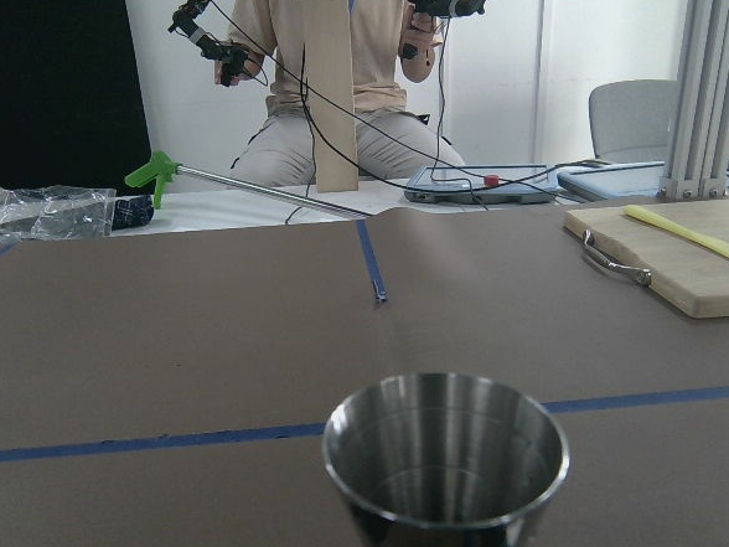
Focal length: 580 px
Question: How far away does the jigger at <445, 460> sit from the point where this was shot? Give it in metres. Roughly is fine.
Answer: roughly 0.14 m

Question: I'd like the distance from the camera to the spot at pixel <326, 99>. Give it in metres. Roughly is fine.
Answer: roughly 1.14 m

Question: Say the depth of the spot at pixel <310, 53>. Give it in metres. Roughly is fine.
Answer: roughly 1.18 m

